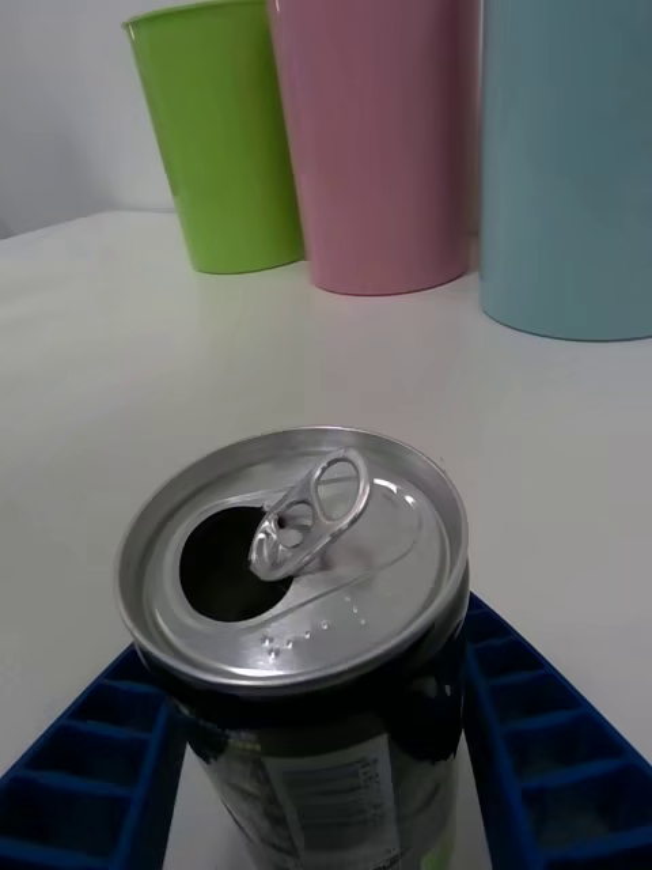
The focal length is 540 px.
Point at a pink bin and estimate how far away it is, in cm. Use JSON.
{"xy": [381, 125], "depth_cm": 37.9}
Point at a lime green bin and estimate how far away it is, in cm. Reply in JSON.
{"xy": [211, 91], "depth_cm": 46.5}
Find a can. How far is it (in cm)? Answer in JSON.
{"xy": [313, 630], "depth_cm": 6.9}
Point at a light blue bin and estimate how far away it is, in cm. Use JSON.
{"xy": [567, 113], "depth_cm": 28.1}
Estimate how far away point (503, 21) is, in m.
0.286
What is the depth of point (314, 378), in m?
0.345
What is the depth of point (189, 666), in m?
0.067
